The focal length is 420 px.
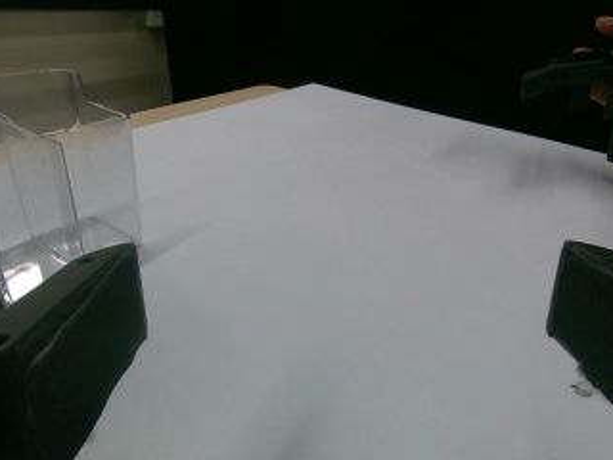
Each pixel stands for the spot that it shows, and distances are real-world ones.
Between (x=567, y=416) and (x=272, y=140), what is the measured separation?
371mm

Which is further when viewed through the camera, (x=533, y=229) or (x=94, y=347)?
(x=533, y=229)

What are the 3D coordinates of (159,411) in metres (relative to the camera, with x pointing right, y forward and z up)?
(-0.062, 0.174, -0.076)

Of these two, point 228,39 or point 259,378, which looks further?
point 228,39

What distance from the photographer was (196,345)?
206 millimetres

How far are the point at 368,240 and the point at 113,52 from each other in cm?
169.5

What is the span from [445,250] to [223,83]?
1.434m

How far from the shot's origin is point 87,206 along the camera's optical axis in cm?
22.5

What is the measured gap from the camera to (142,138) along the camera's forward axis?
17.01 inches

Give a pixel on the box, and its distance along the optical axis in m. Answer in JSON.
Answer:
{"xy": [22, 209], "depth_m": 0.195}

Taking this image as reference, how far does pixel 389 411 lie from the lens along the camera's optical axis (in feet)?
0.613

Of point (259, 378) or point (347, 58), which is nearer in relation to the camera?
point (259, 378)

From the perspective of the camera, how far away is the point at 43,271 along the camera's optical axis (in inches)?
8.49

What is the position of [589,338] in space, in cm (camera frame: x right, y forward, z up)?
(5.2, 7.7, -2.0)

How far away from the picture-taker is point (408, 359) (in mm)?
214

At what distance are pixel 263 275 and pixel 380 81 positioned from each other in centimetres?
122.8

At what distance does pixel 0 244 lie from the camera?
192 millimetres

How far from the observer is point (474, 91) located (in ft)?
3.897
